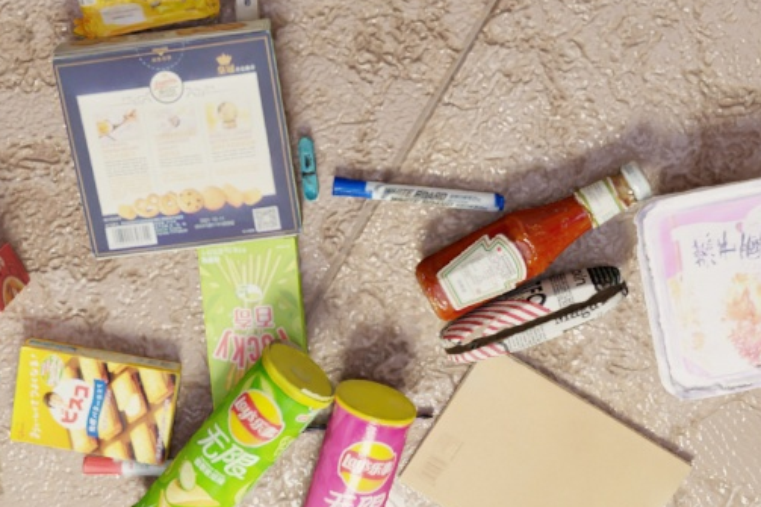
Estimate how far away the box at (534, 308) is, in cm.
116.3
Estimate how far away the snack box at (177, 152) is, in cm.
114.9
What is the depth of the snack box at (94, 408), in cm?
121.3
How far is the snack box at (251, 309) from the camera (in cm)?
119.7
